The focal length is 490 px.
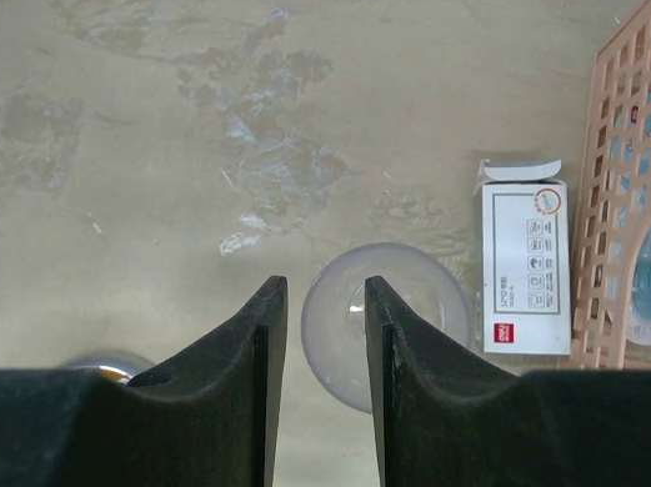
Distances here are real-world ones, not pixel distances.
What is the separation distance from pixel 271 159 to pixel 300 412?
0.628 feet

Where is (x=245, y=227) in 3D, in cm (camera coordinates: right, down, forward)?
(-6.1, -1.2, 37.8)

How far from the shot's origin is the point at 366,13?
384 millimetres

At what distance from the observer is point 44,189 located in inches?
15.85

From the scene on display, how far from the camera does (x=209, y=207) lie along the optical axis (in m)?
0.383

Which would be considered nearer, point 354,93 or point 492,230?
point 492,230

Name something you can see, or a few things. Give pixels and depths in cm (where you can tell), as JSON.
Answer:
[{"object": "small white box", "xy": [526, 264], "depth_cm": 31.5}, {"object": "glass", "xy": [415, 309]}]

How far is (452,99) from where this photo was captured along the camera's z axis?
0.368 m

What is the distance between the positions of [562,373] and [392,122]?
354 mm

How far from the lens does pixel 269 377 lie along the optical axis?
100mm

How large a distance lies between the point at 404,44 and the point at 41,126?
1.006 feet

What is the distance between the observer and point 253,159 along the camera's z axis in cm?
38.3

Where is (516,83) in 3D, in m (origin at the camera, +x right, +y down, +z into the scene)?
(0.144, -0.121, 0.363)

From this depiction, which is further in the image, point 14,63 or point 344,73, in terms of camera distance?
point 14,63

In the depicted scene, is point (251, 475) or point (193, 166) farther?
point (193, 166)

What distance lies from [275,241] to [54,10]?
0.935 ft

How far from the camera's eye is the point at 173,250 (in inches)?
15.11

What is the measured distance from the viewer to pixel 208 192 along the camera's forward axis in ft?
1.262
